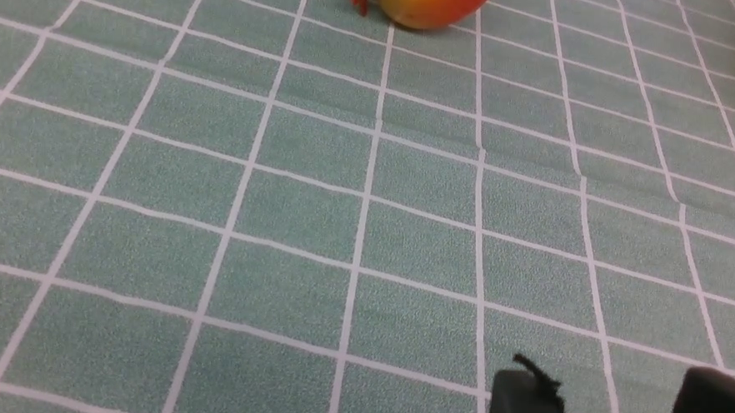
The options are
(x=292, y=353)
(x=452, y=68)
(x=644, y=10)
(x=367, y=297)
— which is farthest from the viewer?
(x=644, y=10)

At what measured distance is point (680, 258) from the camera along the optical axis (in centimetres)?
32.9

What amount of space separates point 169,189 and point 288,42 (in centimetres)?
12.0

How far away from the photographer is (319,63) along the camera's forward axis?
1.154ft

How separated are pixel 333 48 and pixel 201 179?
0.391 feet

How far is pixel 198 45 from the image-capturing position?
1.091 ft

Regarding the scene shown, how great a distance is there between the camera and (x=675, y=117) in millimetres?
414

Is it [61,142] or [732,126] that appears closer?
[61,142]

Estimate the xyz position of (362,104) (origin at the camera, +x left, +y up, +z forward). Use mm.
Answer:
(2, 46, 339)

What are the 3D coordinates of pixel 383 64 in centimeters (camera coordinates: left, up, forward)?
(-0.8, 6.8, 36.7)

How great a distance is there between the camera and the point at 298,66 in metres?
0.345

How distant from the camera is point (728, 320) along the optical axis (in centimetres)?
31.0

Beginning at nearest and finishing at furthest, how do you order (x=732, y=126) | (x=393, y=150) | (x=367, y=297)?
(x=367, y=297) < (x=393, y=150) < (x=732, y=126)

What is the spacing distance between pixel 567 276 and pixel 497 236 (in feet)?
0.100

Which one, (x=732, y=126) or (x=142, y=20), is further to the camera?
(x=732, y=126)

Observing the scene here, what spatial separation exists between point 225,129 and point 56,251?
90 mm

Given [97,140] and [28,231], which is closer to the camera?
[28,231]

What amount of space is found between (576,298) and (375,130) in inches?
4.25

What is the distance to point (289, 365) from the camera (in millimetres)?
230

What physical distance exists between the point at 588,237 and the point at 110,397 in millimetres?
203

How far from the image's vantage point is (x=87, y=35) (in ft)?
1.029

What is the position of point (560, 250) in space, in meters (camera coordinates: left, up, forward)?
(-0.077, -0.018, 0.309)

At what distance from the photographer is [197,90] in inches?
12.21
